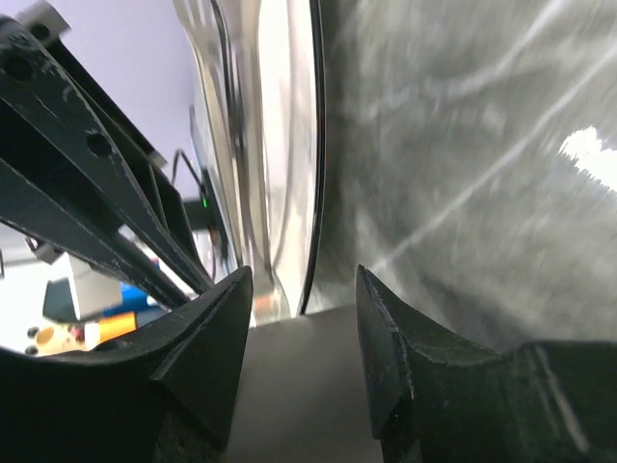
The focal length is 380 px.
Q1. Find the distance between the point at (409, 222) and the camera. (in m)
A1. 0.152 m

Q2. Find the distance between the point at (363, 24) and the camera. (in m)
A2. 0.162 m

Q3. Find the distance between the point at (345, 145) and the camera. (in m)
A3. 0.192 m

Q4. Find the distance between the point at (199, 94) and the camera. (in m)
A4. 0.707 m

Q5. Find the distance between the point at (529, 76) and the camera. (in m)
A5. 0.096 m

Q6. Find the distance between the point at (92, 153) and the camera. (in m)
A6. 0.142 m

